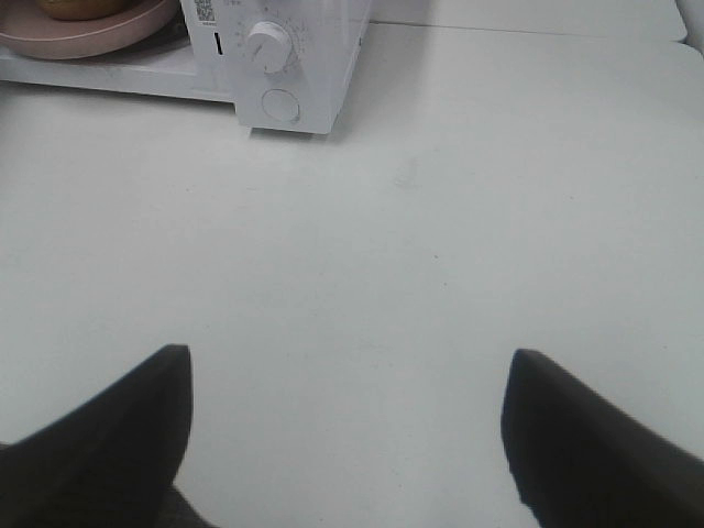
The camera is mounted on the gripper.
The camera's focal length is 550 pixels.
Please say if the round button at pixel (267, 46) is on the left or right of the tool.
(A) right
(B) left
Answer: (B) left
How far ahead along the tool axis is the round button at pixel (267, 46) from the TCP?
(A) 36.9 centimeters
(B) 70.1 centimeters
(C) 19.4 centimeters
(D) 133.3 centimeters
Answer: (A) 36.9 centimeters
